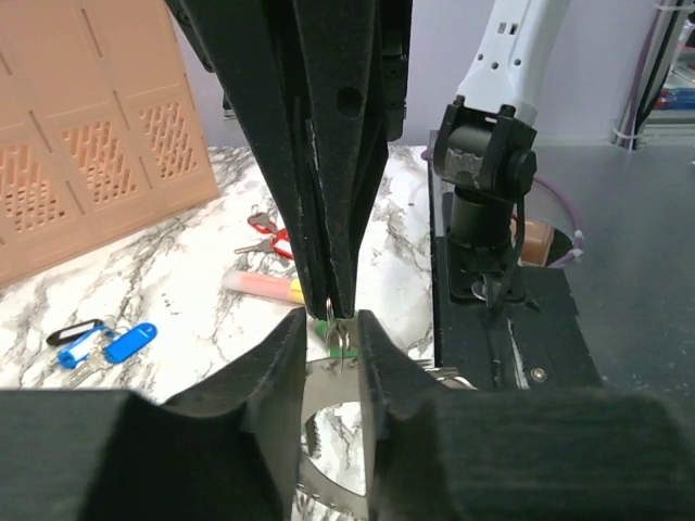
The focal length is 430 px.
Need depth of the point at (127,214) from the camera. (Unit: cm) -> 51.4 cm
So how far away from us is the point at (394,100) in this picture, in cm? -> 16.5 cm
How far from the camera would you say the point at (304,75) is, in cm? -> 12.6 cm
I'd like to know which is nearer the camera: the point at (136,116) or the point at (633,150). -> The point at (136,116)
How far does the camera sit from the point at (148,191), in cm? -> 51.9 cm
